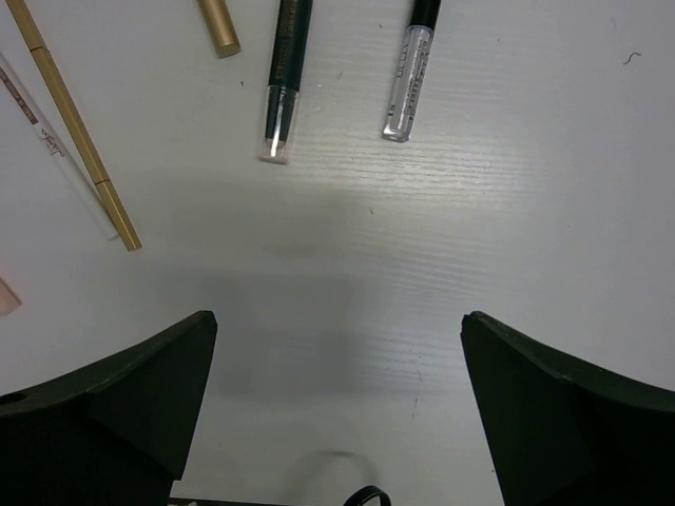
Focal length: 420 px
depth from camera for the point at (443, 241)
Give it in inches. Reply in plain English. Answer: Looking through the camera, the point at (443, 241) is about 9.2 in away.
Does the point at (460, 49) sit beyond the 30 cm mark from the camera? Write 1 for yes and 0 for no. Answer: 0
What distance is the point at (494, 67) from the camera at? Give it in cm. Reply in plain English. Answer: From where the picture was taken, the point at (494, 67) is about 22.0 cm away.
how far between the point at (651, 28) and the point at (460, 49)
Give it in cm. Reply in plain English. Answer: The point at (651, 28) and the point at (460, 49) sit about 10.3 cm from each other.
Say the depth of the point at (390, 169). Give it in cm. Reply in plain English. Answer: Relative to the camera, the point at (390, 169) sits at a depth of 22.7 cm.
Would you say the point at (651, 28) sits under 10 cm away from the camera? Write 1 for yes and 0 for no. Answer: 0
